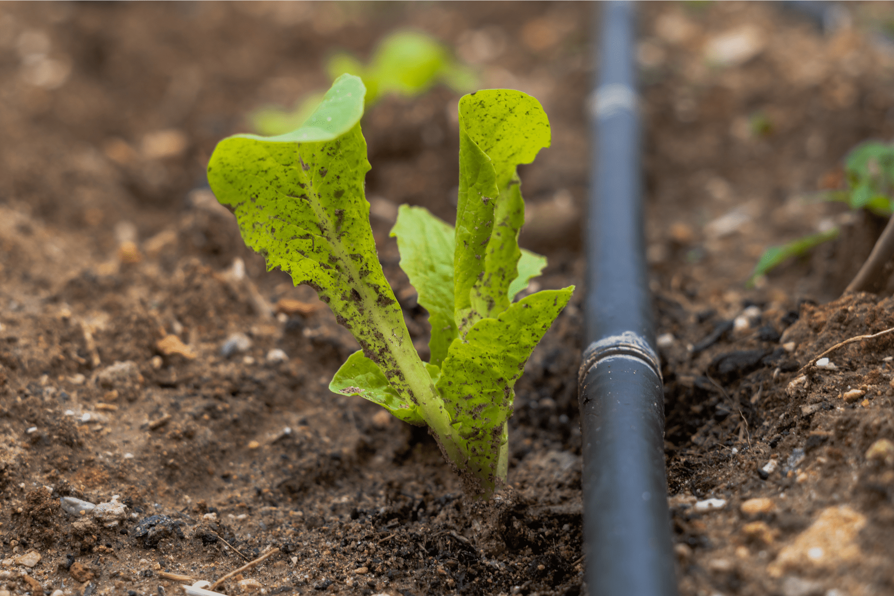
The overall length of the small rock in dirt seen at (822, 543) works out to 18mm.
The dry twig seen at (242, 568) appears at a camera distance of 173mm.
